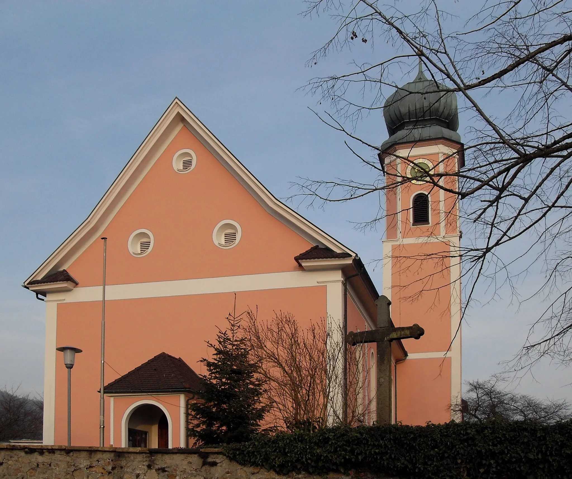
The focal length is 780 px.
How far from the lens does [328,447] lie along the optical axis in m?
11.0

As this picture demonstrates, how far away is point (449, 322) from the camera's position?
30641mm

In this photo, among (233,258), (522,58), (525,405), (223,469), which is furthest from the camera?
(525,405)

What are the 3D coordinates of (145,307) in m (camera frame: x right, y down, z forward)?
(-3.59, 1.75, 19.94)

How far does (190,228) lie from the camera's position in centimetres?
2011

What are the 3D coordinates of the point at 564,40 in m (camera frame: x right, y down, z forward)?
(2.47, -1.77, 6.92)

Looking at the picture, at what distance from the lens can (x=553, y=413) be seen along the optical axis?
76.5ft

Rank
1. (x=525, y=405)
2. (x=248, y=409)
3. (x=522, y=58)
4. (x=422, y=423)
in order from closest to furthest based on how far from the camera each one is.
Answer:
(x=522, y=58), (x=248, y=409), (x=422, y=423), (x=525, y=405)

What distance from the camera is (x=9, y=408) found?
50031 mm

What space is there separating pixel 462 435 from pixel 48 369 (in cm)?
1339

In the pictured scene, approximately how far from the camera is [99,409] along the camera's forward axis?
62.8 ft

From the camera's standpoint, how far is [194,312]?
1955cm

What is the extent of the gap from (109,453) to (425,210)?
20983mm

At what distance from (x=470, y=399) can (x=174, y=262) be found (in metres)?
32.8

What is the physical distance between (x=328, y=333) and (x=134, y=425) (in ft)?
17.8

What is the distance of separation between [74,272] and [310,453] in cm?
1168

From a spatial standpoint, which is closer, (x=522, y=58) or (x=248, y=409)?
(x=522, y=58)

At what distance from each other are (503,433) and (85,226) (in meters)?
13.7

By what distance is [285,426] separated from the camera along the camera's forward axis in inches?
635

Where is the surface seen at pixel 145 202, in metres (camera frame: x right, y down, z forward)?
(-3.73, -0.99, 20.72)

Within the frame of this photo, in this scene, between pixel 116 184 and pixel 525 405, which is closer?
pixel 116 184

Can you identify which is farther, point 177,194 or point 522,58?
point 177,194

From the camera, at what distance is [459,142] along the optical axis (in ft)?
104
